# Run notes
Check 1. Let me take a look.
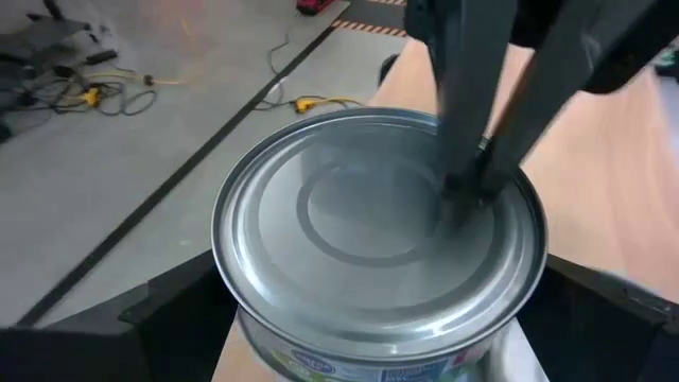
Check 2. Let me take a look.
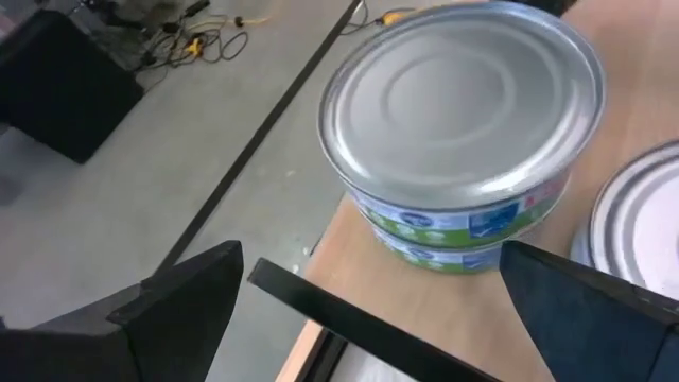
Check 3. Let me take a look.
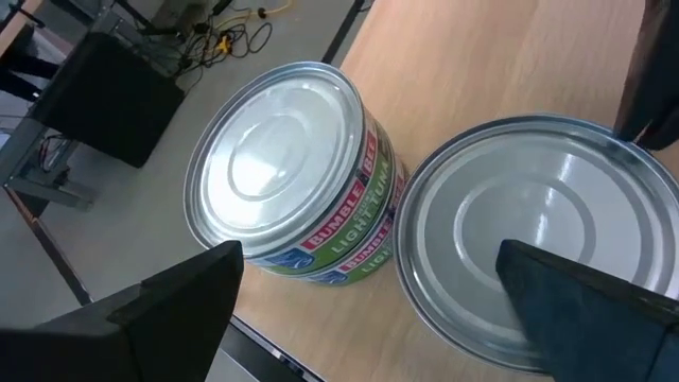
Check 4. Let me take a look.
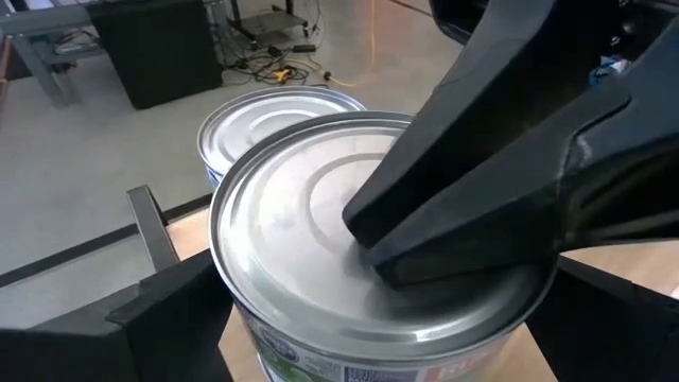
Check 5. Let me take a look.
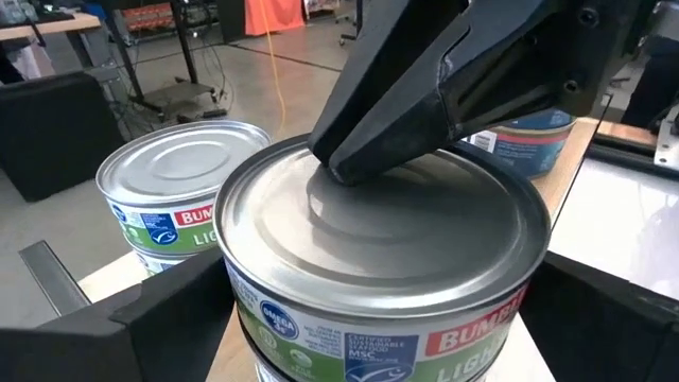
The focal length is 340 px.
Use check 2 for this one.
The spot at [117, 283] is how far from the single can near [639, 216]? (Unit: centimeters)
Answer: Roughly 180.9 cm.
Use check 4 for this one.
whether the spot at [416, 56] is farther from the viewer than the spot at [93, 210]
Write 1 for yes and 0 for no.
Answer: 1
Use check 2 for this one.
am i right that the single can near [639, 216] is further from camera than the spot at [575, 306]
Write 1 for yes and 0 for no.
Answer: 1
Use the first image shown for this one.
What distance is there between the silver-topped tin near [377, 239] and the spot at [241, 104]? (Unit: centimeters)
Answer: Approximately 204.3 cm.
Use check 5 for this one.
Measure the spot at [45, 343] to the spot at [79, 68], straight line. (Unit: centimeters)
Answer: 285.4 cm or so.
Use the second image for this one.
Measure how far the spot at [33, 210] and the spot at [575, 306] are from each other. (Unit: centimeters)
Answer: About 261.4 cm apart.
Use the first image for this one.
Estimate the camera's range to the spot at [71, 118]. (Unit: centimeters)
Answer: It's about 195.4 cm away.
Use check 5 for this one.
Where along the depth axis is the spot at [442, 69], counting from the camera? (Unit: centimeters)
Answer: It's 9.8 cm away.
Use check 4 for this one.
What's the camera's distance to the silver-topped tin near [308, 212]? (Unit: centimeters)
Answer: Roughly 8.6 cm.
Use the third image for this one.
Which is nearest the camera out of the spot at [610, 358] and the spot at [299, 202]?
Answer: It's the spot at [610, 358].
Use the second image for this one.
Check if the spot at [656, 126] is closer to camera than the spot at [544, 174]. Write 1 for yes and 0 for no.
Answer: 0
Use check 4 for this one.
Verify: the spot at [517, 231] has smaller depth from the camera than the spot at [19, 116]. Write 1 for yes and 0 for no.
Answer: 1
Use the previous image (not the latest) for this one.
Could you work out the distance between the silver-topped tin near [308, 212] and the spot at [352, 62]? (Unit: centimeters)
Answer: Looks like 274.4 cm.
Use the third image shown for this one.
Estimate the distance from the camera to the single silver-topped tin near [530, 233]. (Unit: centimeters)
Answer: About 11.0 cm.
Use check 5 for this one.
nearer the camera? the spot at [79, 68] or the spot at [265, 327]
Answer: The spot at [265, 327] is nearer.
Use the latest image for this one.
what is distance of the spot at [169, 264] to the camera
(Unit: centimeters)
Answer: Depth: 16.0 cm.
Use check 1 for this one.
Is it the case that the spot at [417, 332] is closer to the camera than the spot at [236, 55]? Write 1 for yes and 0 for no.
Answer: 1
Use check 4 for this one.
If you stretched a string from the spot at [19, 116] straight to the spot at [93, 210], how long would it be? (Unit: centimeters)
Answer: 118.1 cm or so.
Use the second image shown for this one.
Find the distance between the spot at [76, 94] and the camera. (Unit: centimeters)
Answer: Maybe 190.8 cm.
